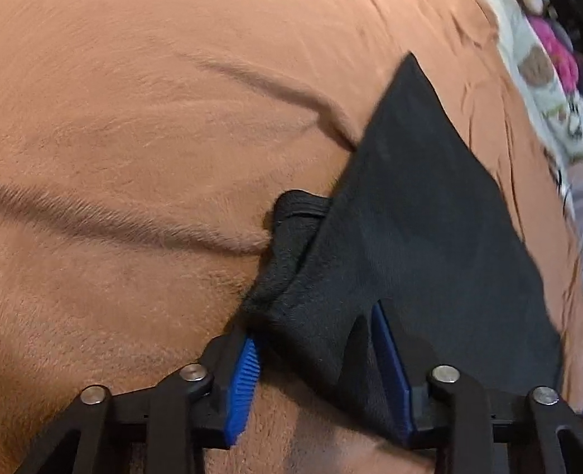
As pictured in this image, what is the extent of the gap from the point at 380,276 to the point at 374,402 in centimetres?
6.0

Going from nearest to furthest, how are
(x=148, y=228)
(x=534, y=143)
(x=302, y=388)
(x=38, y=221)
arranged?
(x=38, y=221) → (x=148, y=228) → (x=302, y=388) → (x=534, y=143)

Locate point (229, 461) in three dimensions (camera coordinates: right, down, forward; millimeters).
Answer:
(-21, 71, 91)

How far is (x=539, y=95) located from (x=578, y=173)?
1.432 ft

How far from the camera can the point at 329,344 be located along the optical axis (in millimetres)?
120

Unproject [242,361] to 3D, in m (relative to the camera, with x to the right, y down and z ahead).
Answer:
(-0.013, 0.033, 0.086)

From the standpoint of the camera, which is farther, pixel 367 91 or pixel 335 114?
pixel 367 91

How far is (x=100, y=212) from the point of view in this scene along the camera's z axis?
0.278 feet

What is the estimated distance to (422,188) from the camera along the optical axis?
0.21 meters

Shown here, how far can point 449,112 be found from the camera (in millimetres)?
330

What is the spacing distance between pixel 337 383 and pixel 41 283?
3.98 inches

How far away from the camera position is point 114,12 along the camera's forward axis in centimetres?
10.0

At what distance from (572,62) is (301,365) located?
1.88 m

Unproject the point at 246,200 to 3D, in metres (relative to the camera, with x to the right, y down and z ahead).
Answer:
(-0.016, -0.013, 0.119)

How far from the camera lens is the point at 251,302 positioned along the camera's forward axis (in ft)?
0.35

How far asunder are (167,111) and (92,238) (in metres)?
0.05

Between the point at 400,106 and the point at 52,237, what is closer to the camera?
the point at 52,237

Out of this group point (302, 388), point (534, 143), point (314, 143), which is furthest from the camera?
point (534, 143)

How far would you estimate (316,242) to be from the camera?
0.13 m

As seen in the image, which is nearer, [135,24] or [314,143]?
[135,24]

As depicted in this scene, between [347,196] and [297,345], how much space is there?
7.5 centimetres

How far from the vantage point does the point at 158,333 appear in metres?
0.09

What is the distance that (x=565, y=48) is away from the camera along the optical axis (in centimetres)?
109.5
